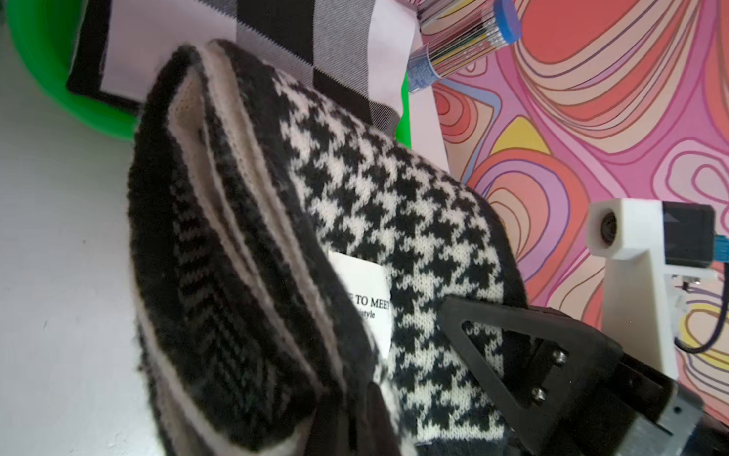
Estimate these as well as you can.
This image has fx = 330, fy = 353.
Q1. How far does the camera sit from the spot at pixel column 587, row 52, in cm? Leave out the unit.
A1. 59.5

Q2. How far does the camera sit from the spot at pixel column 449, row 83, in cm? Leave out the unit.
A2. 77.4

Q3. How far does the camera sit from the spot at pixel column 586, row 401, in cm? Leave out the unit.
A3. 18.6

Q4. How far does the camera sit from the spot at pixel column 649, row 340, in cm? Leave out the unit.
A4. 19.3

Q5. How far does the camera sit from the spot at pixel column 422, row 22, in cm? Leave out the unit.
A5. 76.8

